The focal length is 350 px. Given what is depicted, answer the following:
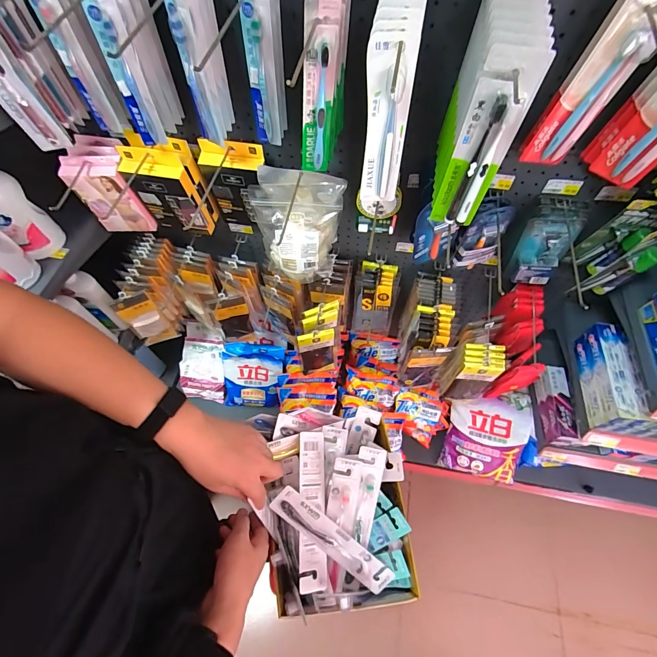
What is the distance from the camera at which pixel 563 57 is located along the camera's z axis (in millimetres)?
512

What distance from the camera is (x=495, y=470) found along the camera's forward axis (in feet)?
3.76

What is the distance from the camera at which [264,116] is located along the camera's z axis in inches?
23.97

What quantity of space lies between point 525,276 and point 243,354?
0.90 meters

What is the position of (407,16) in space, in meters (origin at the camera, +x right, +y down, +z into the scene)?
(0.091, -0.361, 0.406)

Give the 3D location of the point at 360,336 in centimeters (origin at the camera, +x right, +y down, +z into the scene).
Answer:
(12.3, 3.1, 132.7)

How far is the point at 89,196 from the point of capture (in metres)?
0.76

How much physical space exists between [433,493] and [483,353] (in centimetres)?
142.6

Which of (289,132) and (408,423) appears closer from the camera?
(289,132)

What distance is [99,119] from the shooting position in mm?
663

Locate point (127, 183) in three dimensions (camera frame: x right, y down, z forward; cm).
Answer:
(-41.4, -29.9, 72.4)

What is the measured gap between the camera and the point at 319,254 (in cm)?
73.6

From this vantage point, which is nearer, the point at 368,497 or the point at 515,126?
the point at 515,126

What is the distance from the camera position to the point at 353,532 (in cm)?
58.7

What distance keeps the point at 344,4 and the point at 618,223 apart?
0.59 meters

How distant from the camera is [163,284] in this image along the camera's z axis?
1.01 m

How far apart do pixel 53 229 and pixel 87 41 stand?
1.364 feet

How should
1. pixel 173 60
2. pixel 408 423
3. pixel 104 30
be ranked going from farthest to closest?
pixel 408 423, pixel 173 60, pixel 104 30

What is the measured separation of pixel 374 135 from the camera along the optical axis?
0.50 metres

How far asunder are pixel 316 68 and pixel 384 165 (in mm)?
158

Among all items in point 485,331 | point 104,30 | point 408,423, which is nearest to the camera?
point 104,30

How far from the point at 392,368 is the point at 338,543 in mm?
800

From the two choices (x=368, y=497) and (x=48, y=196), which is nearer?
(x=368, y=497)
